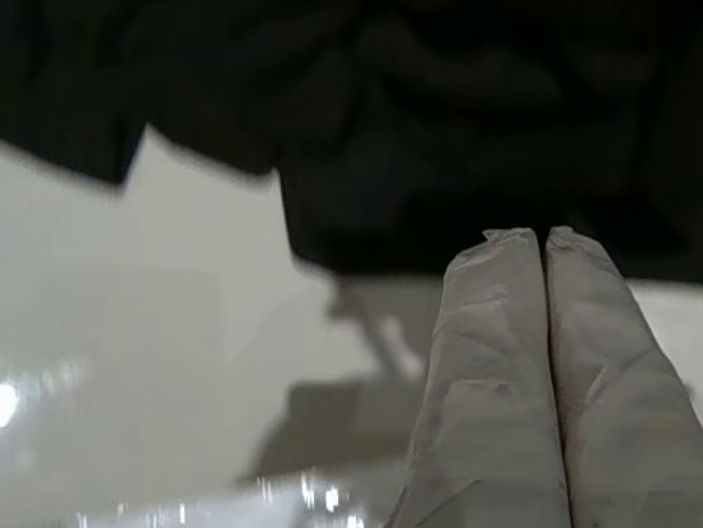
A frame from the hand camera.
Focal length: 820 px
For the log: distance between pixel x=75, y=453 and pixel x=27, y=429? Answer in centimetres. 2.7 cm
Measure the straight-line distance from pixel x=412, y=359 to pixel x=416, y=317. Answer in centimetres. 2.2 cm
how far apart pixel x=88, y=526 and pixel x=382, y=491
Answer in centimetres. 14.9 cm
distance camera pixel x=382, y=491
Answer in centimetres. 42.1 cm
